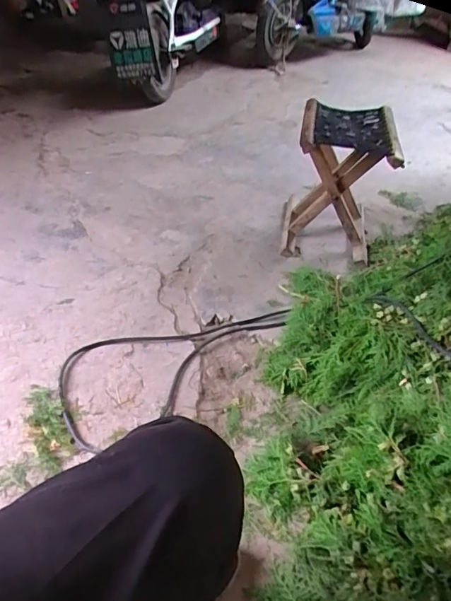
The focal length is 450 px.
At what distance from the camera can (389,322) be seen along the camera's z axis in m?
0.874

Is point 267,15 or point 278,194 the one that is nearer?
point 278,194

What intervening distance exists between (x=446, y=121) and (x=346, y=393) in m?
1.905

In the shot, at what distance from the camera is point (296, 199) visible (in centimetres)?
144.2

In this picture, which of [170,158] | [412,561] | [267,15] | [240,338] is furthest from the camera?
[267,15]

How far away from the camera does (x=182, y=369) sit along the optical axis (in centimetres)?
93.2

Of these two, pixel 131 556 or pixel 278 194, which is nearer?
pixel 131 556

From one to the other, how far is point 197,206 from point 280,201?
300 mm

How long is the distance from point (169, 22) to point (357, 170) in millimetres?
1634

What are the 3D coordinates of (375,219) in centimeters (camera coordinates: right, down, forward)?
(46.9, -25.4, 140.6)

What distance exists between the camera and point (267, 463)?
77.0cm

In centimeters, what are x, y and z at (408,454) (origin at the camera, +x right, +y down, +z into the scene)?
(26.6, 22.3, 65.0)

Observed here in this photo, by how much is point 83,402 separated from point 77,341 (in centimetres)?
15.0

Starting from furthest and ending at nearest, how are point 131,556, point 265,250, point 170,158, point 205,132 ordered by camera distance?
point 205,132 → point 170,158 → point 265,250 → point 131,556

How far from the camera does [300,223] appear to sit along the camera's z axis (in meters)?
1.294

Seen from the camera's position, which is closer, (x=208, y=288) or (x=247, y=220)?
(x=208, y=288)

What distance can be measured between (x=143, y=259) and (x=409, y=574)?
2.971ft

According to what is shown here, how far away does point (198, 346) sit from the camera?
3.232 feet

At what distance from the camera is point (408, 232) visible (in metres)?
1.371

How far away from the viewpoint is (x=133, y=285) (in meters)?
1.121

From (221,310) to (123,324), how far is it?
23.0 cm

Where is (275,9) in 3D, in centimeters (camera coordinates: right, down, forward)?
(27.3, -159.3, 245.4)

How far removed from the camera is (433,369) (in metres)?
0.786
